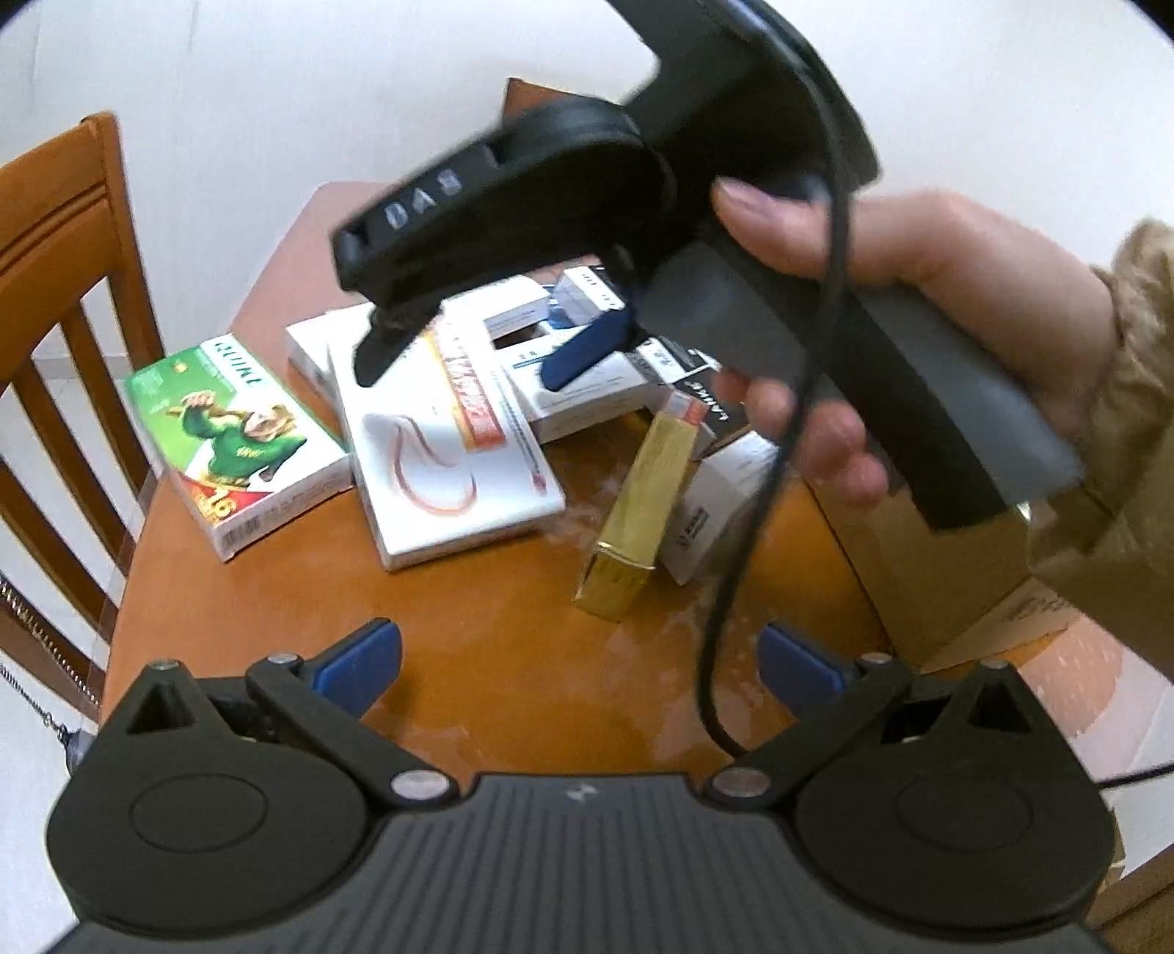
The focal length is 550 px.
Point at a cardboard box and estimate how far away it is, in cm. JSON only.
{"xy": [621, 561], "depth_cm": 20.9}
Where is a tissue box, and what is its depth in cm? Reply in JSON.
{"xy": [613, 389], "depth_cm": 29.7}
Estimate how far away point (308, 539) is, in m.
0.213
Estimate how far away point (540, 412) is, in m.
0.281
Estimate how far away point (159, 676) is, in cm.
7.2
